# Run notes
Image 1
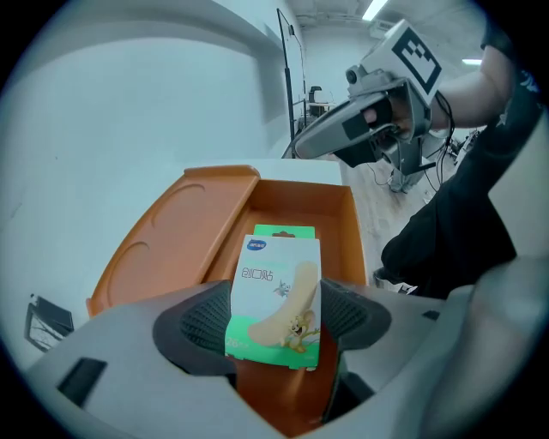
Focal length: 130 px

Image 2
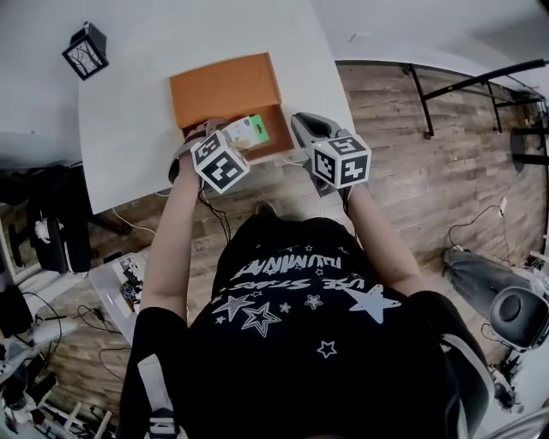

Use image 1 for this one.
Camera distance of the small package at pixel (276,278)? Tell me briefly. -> The small package at pixel (276,278) sits about 0.096 meters away.
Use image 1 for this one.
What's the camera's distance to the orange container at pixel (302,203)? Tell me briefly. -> The camera is 0.209 meters from the orange container at pixel (302,203).
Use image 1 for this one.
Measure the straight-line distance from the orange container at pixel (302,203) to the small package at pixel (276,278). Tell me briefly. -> Somewhere around 0.140 meters.
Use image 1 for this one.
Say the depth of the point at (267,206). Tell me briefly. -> Approximately 0.227 meters.
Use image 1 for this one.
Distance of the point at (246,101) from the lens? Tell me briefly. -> Depth: 0.942 meters.
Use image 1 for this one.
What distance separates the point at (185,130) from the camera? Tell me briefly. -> About 0.510 meters.
